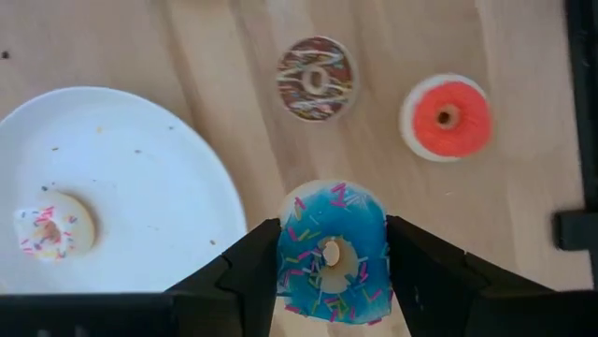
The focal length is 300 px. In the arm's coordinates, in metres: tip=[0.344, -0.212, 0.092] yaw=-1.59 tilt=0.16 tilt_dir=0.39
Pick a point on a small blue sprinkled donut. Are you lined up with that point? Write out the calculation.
Small blue sprinkled donut: pixel (329, 220)
Where the gripper would land: (329, 224)
Error right in the image: about -0.001 m
Error up in the image: about 0.007 m
Image right, in the arm's axes = (cos(yaw), sin(yaw)) = (cos(-1.59), sin(-1.59)) = (-0.019, -1.000)
Image up, in the arm's axes = (-sin(yaw), cos(yaw)) = (1.000, -0.019)
Move = error right * image right + error up * image up = -0.001 * (-0.019, -1.000) + 0.007 * (1.000, -0.019) = (0.007, 0.001) m
Target = tip + move = (0.344, -0.212) + (0.007, 0.001) = (0.351, -0.211) m
Length of the move = sqrt(0.007^2 + 0.001^2) = 0.007 m
Lined up (within 0.02 m)? 0.007 < 0.02, so yes
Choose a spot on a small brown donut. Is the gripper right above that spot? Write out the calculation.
Small brown donut: pixel (316, 77)
Where the gripper would land: (329, 224)
Error right in the image: about -0.007 m
Error up in the image: about 0.059 m
Image right, in the arm's axes = (cos(yaw), sin(yaw)) = (cos(-1.59), sin(-1.59)) = (-0.019, -1.000)
Image up, in the arm's axes = (-sin(yaw), cos(yaw)) = (1.000, -0.019)
Move = error right * image right + error up * image up = -0.007 * (-0.019, -1.000) + 0.059 * (1.000, -0.019) = (0.059, 0.006) m
Target = tip + move = (0.344, -0.212) + (0.059, 0.006) = (0.403, -0.206) m
Length of the move = sqrt(0.059^2 + 0.006^2) = 0.059 m
Lined up (within 0.02 m)? 0.059 >= 0.02, so no
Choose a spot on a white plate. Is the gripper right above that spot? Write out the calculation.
White plate: pixel (122, 178)
Where the gripper would land: (329, 224)
Error right in the image: about -0.145 m
Error up in the image: about -0.007 m, after correcting for the viewing angle (in raw pixels, the point is above the landing spot)
Image right, in the arm's axes = (cos(yaw), sin(yaw)) = (cos(-1.59), sin(-1.59)) = (-0.019, -1.000)
Image up, in the arm's axes = (-sin(yaw), cos(yaw)) = (1.000, -0.019)
Move = error right * image right + error up * image up = -0.145 * (-0.019, -1.000) + (-0.007) * (1.000, -0.019) = (-0.004, 0.145) m
Target = tip + move = (0.344, -0.212) + (-0.004, 0.145) = (0.340, -0.067) m
Length of the move = sqrt((-0.004)^2 + 0.145^2) = 0.145 m
Lined up (within 0.02 m)? 0.145 >= 0.02, so no
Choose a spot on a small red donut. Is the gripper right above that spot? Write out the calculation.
Small red donut: pixel (447, 118)
Where the gripper would land: (329, 224)
Error right in the image: about 0.069 m
Error up in the image: about 0.035 m
Image right, in the arm's axes = (cos(yaw), sin(yaw)) = (cos(-1.59), sin(-1.59)) = (-0.019, -1.000)
Image up, in the arm's axes = (-sin(yaw), cos(yaw)) = (1.000, -0.019)
Move = error right * image right + error up * image up = 0.069 * (-0.019, -1.000) + 0.035 * (1.000, -0.019) = (0.034, -0.070) m
Target = tip + move = (0.344, -0.212) + (0.034, -0.070) = (0.378, -0.282) m
Length of the move = sqrt(0.034^2 + (-0.070)^2) = 0.078 m
Lined up (within 0.02 m)? 0.078 >= 0.02, so no
